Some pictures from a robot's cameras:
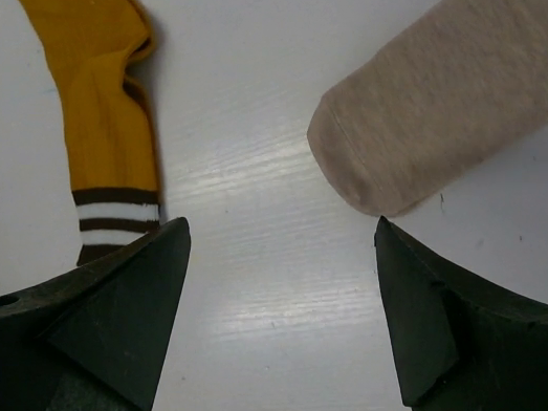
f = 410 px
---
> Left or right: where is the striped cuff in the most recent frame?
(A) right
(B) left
B
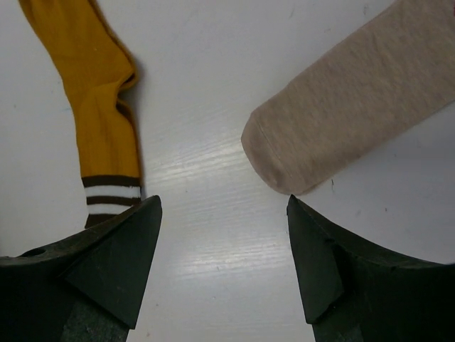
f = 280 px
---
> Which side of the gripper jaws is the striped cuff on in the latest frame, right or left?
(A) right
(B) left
B
